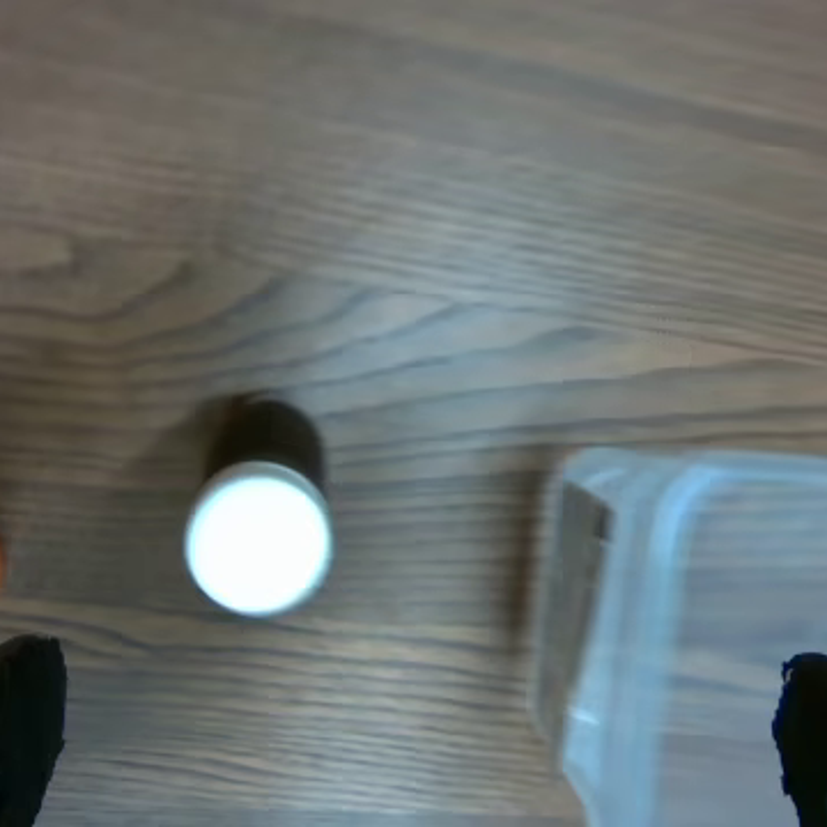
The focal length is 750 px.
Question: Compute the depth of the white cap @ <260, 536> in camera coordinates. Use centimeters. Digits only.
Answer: 15.3

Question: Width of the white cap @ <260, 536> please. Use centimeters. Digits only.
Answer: 2.9

